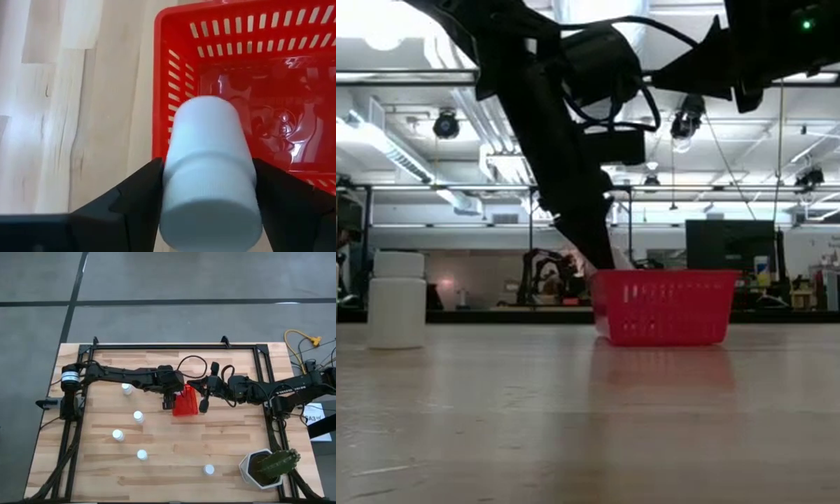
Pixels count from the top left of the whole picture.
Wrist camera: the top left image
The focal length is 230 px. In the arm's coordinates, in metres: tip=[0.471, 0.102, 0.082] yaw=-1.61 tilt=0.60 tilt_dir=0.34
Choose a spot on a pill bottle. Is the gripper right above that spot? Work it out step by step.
Pill bottle: pixel (207, 176)
Going straight down, the gripper lands at: (208, 167)
Offset right in the image ≈ 0.005 m
Offset up in the image ≈ -0.004 m
Image right, in the arm's axes = (cos(yaw), sin(yaw)) = (cos(-1.61), sin(-1.61)) = (-0.039, -0.999)
Image up, in the arm's axes = (-sin(yaw), cos(yaw)) = (0.999, -0.039)
Move = offset right × image right + offset up × image up = 0.005 × (-0.039, -0.999) + (-0.004) × (0.999, -0.039) = (-0.004, -0.005) m
Goal = tip + move = (0.471, 0.102) + (-0.004, -0.005) = (0.467, 0.097) m
Length of the move = √((-0.004)² + (-0.005)²) = 0.006 m
Lined up (within 0.02 m)? 0.006 < 0.02, so yes
